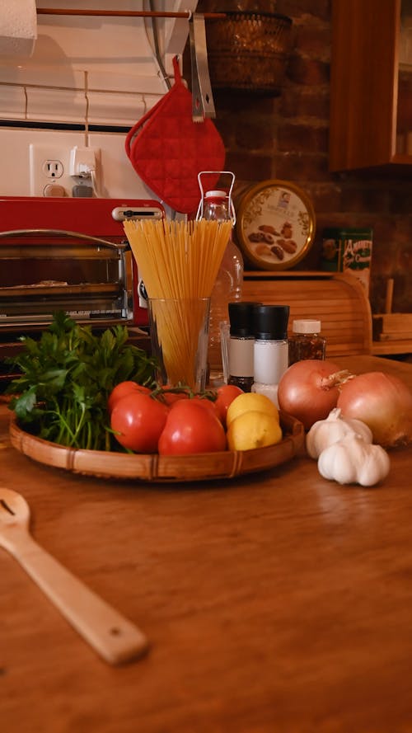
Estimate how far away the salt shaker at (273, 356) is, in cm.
100.3
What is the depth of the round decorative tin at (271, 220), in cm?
225.2
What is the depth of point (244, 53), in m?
2.066
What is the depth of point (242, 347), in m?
1.068
